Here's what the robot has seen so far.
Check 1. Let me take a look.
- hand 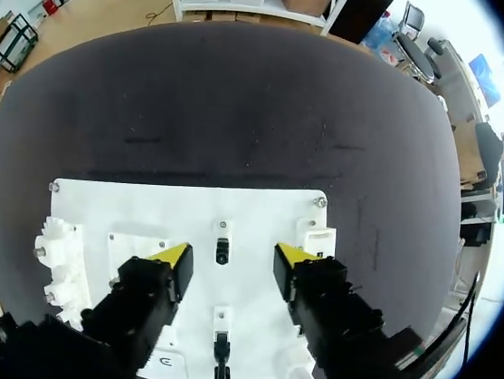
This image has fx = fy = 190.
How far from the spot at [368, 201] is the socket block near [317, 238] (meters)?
About 0.093 meters apart.
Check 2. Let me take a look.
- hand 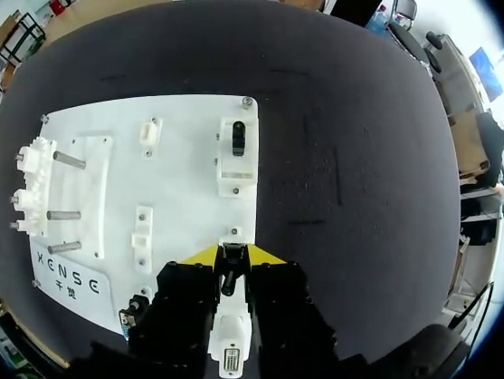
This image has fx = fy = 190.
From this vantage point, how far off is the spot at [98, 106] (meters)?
Depth: 0.144 meters.
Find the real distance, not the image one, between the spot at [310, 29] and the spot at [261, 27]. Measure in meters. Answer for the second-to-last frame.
Around 1.317 meters, point to point.
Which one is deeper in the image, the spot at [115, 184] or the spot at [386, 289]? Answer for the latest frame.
It's the spot at [386, 289].
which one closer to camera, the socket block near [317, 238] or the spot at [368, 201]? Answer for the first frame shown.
Should be the socket block near [317, 238].
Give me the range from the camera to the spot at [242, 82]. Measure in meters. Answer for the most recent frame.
Roughly 0.174 meters.
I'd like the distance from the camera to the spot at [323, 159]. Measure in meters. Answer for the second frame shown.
About 0.176 meters.
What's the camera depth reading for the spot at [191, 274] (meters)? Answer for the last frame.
0.076 meters.
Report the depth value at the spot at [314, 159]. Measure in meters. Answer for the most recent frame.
0.175 meters from the camera.
